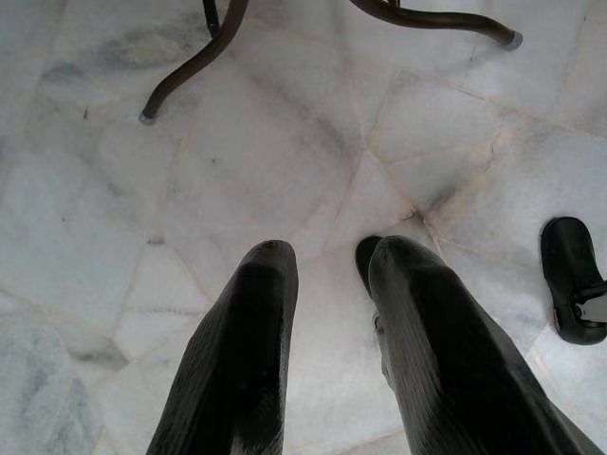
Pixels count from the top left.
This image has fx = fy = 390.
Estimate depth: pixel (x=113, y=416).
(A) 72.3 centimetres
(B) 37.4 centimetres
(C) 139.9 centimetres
A
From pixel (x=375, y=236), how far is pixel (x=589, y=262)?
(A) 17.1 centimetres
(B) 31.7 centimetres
B
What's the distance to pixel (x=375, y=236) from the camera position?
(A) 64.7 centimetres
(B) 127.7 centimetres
A
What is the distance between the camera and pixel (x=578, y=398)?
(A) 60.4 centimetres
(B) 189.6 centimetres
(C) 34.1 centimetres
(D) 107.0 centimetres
A
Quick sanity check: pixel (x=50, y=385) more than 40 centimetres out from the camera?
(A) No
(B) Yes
B
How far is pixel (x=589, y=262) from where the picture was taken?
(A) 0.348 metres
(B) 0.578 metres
B
